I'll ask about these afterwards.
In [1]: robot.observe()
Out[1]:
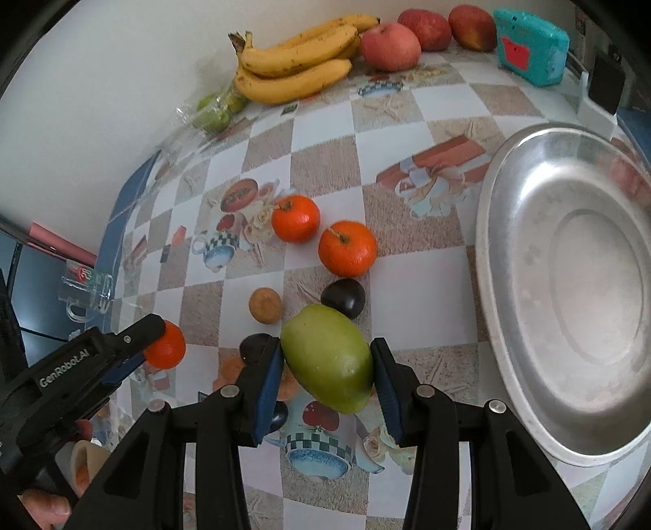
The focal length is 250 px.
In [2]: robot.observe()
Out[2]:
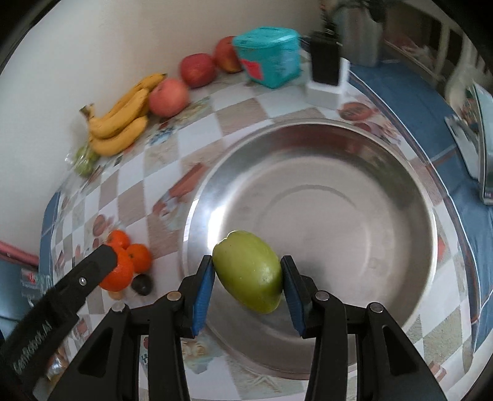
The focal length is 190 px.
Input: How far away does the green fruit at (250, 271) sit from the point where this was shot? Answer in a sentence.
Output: The depth at the green fruit at (250, 271) is 0.095 metres.
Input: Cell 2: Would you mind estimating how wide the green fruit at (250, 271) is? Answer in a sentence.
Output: The span of the green fruit at (250, 271) from edge to edge is 0.035 metres.
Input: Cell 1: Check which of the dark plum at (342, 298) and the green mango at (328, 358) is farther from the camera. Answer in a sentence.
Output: Out of the dark plum at (342, 298) and the green mango at (328, 358), the one further from the camera is the dark plum.
